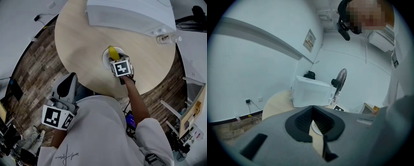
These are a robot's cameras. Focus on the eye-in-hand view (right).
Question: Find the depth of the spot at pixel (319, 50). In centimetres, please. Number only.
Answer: 175.1

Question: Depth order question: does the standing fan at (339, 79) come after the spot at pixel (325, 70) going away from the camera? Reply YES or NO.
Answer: NO

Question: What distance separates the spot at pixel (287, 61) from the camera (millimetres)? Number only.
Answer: 997

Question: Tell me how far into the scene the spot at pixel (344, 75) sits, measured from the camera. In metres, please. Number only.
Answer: 1.035

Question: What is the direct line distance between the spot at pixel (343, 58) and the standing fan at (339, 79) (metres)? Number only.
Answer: 0.912

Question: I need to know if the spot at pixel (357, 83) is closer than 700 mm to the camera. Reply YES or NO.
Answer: NO

